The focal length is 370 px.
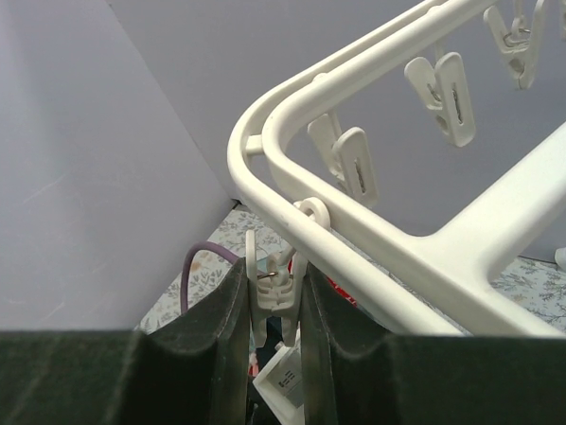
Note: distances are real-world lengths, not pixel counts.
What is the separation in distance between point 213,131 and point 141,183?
7.69 inches

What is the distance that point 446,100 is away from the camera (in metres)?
0.182

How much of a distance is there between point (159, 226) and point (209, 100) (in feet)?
1.013

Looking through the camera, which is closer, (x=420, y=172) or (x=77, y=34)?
(x=420, y=172)

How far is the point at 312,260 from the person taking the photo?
10.1 centimetres

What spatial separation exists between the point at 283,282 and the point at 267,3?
53.8cm

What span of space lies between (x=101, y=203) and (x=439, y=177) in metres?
0.636

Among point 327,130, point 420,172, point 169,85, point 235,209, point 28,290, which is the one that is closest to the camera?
point 327,130

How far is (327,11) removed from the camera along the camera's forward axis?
50.9cm

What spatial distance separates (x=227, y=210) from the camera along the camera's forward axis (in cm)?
102.2

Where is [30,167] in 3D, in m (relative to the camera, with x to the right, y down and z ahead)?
(-0.440, -0.079, 0.642)

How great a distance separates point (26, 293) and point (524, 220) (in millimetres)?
786

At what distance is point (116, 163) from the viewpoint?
0.760 metres

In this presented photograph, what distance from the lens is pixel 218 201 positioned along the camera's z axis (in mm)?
992

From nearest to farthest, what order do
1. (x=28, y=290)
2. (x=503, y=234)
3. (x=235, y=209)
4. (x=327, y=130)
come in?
(x=503, y=234) → (x=327, y=130) → (x=28, y=290) → (x=235, y=209)

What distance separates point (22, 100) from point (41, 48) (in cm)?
9.6

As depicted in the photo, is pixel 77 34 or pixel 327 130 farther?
pixel 77 34

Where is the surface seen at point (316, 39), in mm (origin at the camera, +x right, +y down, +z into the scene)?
(49, -253, 546)

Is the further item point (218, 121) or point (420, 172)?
point (218, 121)

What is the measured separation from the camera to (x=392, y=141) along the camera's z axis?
1.958ft

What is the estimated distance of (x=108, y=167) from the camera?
2.458 ft

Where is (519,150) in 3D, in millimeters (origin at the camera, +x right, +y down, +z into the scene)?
(319, -83, 499)

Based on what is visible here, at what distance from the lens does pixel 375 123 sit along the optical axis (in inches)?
23.27
